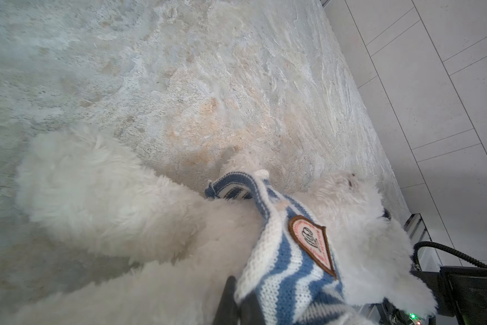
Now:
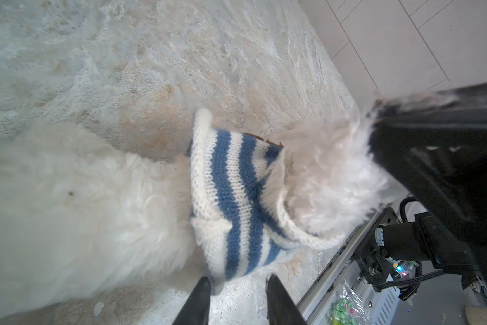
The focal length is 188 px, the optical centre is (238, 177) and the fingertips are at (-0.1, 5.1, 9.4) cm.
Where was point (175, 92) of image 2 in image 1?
[219, 107]
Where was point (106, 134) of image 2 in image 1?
[150, 145]
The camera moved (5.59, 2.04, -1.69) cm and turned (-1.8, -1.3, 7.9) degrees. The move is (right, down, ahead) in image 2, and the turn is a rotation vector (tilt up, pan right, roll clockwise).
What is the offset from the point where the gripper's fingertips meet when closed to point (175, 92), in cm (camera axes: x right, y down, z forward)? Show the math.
In image 1: (219, 107)
Lens distortion: small
Corrected for the turn = (219, 107) rotated by (1.8, 1.3, -7.9) degrees = (213, 103)
Parallax in x = 213 − 175 = 38 px
Pixels from centre = 213 − 238 = -25 px
Depth = (focal length × move right − pixels from centre × move ahead) / parallax = (188 × 5.59 − (-25) × (-1.69)) / 38 = (1050.92 − 42.25) / 38 = 1008.67 / 38 = 26.5 cm
Right of the camera ≈ -9.0 cm
Down from the camera ≈ -11.3 cm
Offset = (right, down, depth) − fingertips = (-9.0, -11.3, 26.5) − (-0.1, 5.1, 9.4) = (-8.9, -16.4, 17.1) cm
Would the fingertips close on that exact spot? no
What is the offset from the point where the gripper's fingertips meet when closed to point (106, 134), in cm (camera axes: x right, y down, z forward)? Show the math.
In image 1: (150, 145)
Lens distortion: small
Corrected for the turn = (150, 145) rotated by (1.8, 1.3, -7.9) degrees = (151, 151)
Parallax in x = 151 − 106 = 45 px
Pixels from centre = 151 − 238 = -87 px
Depth = (focal length × move right − pixels from centre × move ahead) / parallax = (188 × 5.59 − (-87) × (-1.69)) / 45 = (1050.92 − 147.03) / 45 = 903.89 / 45 = 20.1 cm
Right of the camera ≈ -14.1 cm
Down from the camera ≈ -4.4 cm
Offset = (right, down, depth) − fingertips = (-14.1, -4.4, 20.1) − (-0.1, 5.1, 9.4) = (-14.0, -9.5, 10.7) cm
Would the fingertips close on that exact spot? no
